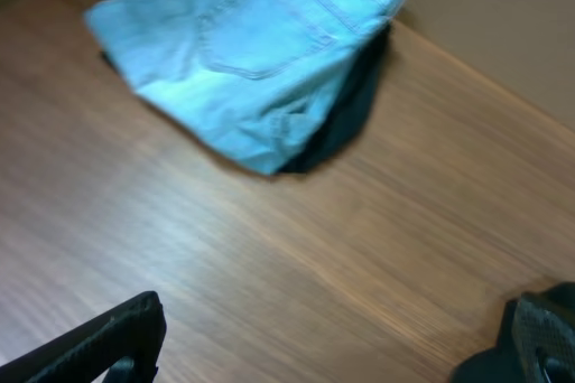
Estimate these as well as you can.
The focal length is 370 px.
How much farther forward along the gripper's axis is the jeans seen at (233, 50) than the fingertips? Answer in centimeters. about 36.7 centimeters
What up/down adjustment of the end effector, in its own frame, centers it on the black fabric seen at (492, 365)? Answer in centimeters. 24.4 centimeters down
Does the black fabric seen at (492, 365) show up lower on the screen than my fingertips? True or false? true
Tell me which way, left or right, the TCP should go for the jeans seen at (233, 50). left
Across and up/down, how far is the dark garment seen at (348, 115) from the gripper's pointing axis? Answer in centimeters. 0.6 centimeters to the right / 4.5 centimeters down
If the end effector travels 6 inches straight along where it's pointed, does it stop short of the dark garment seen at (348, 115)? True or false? true
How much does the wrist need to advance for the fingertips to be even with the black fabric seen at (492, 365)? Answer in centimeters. about 16.7 centimeters
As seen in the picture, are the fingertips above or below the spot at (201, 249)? below
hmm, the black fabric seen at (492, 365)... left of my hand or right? right
